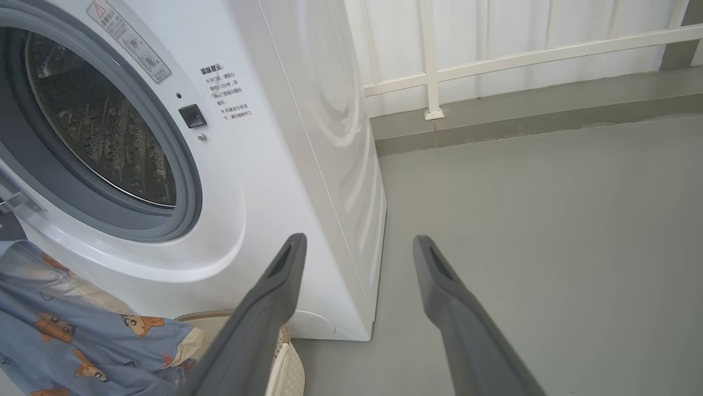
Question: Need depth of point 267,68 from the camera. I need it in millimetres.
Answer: 232 mm.

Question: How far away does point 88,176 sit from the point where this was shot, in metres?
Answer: 0.431 m.

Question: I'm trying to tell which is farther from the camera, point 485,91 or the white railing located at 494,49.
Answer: Point 485,91.

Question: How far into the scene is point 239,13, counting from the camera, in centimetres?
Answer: 20.2 cm.

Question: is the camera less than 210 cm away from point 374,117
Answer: Yes.

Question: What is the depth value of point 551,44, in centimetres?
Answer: 83.3 cm.

